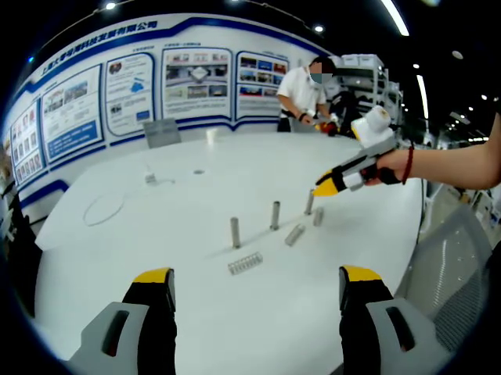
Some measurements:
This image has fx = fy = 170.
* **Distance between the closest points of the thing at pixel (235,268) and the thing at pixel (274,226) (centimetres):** 7 centimeters
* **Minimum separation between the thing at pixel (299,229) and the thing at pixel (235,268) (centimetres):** 5 centimeters
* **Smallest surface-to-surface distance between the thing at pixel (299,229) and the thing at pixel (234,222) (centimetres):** 8 centimeters
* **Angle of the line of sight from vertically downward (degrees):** 62°
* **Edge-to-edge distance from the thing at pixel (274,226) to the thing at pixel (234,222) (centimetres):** 7 centimeters
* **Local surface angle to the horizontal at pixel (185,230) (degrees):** 0°
